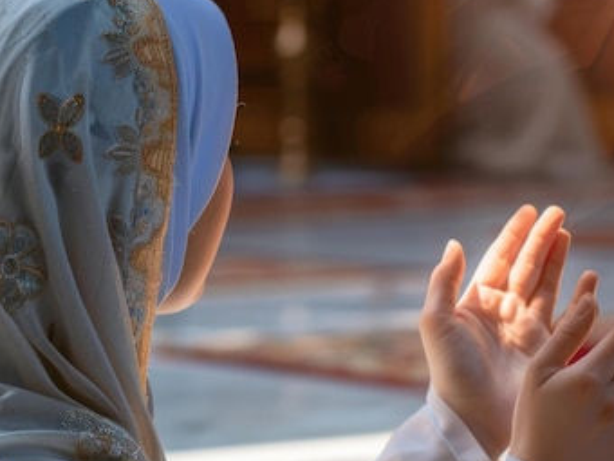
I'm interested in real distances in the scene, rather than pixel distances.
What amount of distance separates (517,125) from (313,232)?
4.13 metres

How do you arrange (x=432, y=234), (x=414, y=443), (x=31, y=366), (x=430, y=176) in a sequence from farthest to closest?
(x=430, y=176)
(x=432, y=234)
(x=414, y=443)
(x=31, y=366)

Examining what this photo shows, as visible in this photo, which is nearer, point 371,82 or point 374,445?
point 374,445

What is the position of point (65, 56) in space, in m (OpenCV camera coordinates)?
(-0.10, -0.07, 1.31)

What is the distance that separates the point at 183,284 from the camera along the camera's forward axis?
1551 mm

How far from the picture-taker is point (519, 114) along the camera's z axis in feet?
40.9

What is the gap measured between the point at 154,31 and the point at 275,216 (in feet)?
26.3

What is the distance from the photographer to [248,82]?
1415cm

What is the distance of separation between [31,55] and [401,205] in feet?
28.0

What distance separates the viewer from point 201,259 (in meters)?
1.55

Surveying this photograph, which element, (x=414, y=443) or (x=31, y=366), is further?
(x=414, y=443)

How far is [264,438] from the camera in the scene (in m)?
3.67

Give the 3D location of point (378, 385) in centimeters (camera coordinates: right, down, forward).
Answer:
(10, 22, 429)

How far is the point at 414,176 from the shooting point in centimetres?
1227

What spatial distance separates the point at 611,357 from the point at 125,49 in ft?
0.83

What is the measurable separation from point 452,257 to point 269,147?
1304 centimetres

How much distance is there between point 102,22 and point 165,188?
3.1 inches

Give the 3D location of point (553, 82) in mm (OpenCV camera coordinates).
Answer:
(999, -600, 12315)

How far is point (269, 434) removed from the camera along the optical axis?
3.71 metres

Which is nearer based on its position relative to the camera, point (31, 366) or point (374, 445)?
point (31, 366)

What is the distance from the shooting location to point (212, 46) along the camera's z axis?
1.47 metres

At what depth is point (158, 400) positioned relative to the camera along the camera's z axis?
4.10 meters

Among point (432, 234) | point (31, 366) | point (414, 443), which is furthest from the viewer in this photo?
point (432, 234)
